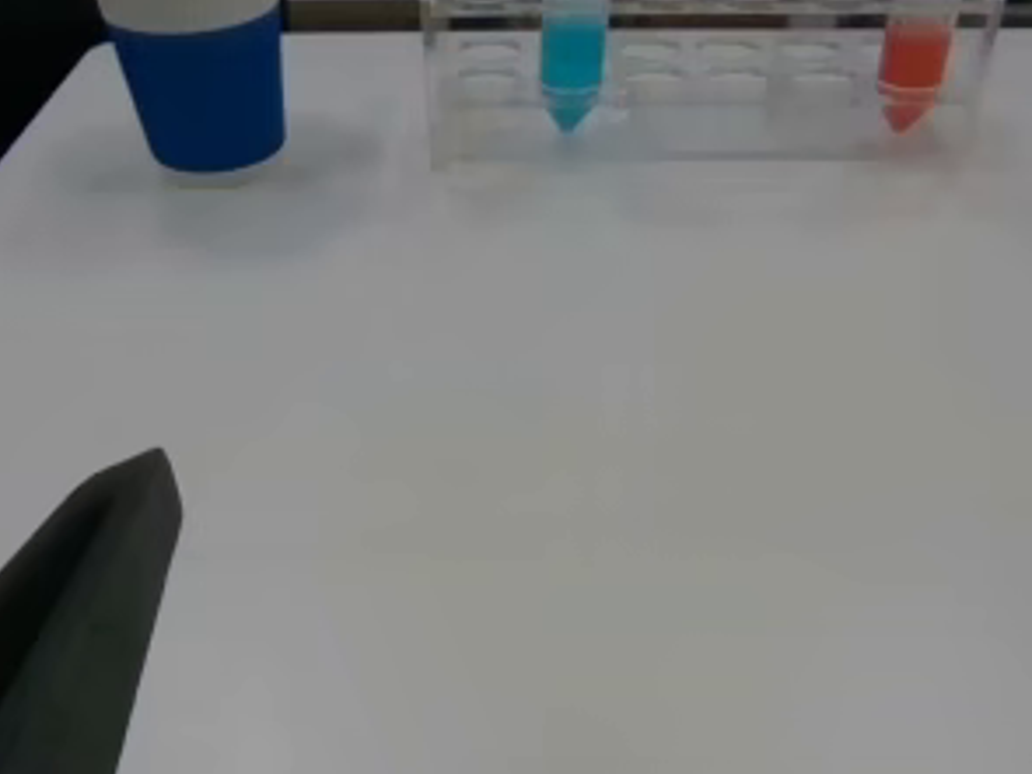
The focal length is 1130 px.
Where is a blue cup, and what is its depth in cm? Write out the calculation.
Position in the image: (187, 47)
Opposite edges: (117, 52), (278, 45)
Apparent span = √((278 - 117)² + (52 - 45)²) = 161 px
Real span ≈ 6.3 cm
Distance = focal length × real span / apparent span = 1130 × 6.3 / 161 = 44.2 cm
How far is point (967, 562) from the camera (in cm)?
32.5
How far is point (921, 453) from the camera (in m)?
0.359
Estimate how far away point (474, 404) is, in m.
0.378
